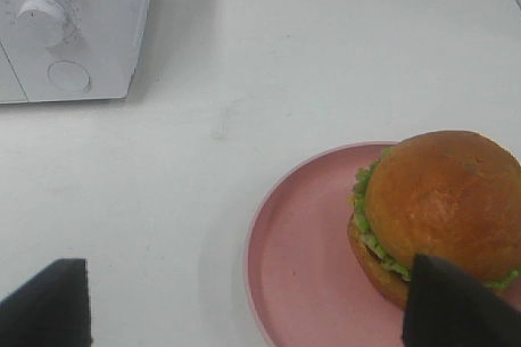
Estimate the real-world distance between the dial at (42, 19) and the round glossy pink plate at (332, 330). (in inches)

12.3 inches

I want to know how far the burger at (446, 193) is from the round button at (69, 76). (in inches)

13.2 inches

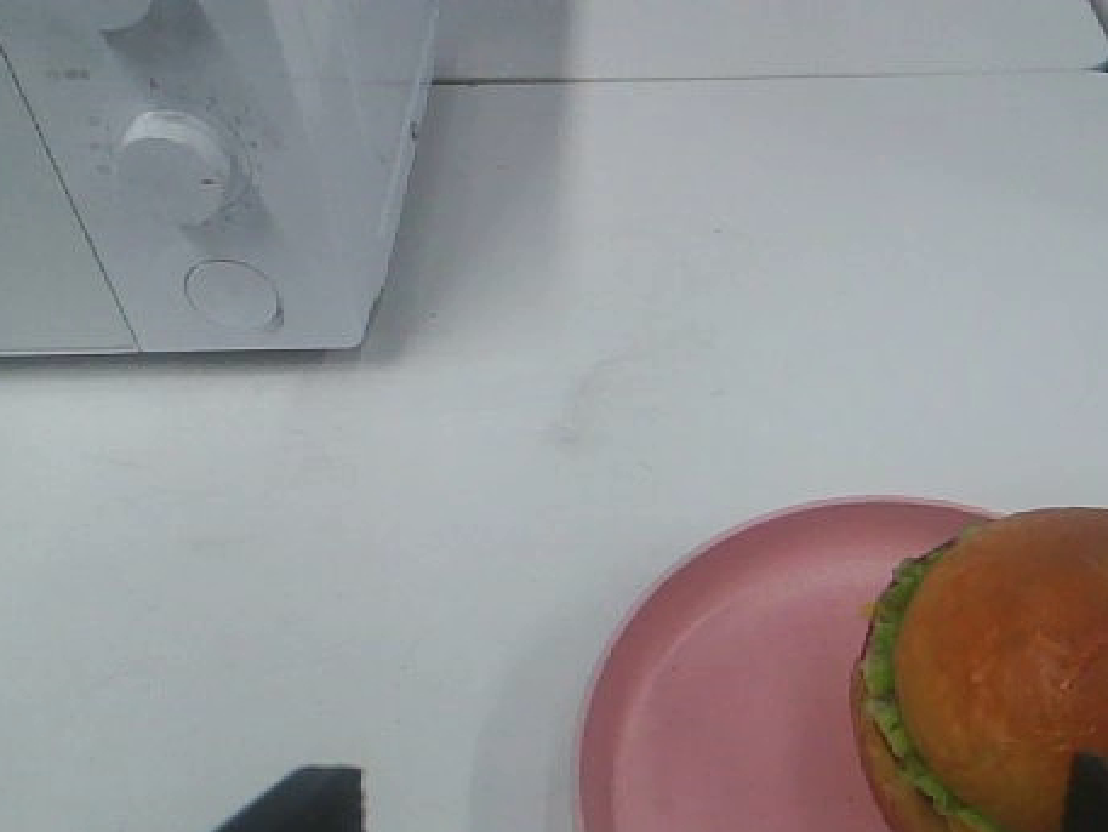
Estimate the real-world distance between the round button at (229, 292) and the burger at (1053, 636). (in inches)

13.8 inches

